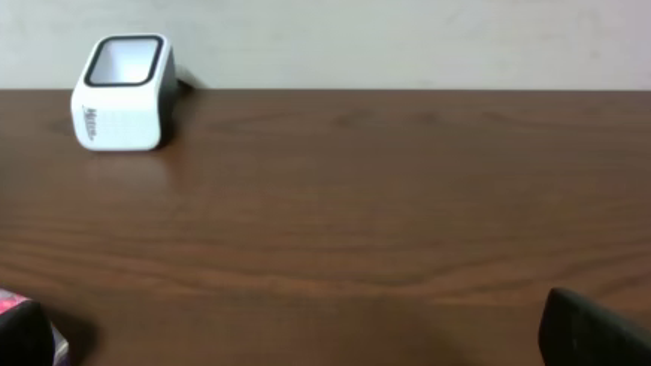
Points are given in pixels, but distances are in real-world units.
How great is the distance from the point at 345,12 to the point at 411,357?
1.313 ft

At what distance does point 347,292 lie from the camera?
32.6 cm

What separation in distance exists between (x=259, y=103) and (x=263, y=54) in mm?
65

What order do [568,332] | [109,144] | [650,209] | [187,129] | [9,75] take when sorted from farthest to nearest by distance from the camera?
1. [9,75]
2. [187,129]
3. [109,144]
4. [650,209]
5. [568,332]

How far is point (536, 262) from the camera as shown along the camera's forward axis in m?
0.350

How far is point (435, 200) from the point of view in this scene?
1.345 feet

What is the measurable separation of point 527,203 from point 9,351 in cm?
39.4

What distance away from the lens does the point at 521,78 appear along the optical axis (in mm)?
594

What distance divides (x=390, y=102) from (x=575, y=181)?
21.6 cm

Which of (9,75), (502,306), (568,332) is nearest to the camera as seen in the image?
(568,332)

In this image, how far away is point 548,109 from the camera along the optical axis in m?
0.552

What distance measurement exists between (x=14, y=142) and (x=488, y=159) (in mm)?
489

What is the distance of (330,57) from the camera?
0.583 meters

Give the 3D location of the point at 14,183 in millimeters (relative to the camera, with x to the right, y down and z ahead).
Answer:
(-291, 0, 429)

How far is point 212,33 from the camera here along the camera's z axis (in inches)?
22.37

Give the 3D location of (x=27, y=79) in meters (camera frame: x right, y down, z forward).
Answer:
(-0.396, -0.137, 0.607)

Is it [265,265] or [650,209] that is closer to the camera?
[265,265]

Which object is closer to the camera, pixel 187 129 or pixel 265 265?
pixel 265 265

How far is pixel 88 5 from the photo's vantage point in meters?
0.551

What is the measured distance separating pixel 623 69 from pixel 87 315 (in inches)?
24.26

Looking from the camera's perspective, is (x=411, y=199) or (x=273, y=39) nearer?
(x=411, y=199)

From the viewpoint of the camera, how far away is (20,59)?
0.591 metres

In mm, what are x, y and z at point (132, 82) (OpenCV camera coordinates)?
(-189, -98, 456)
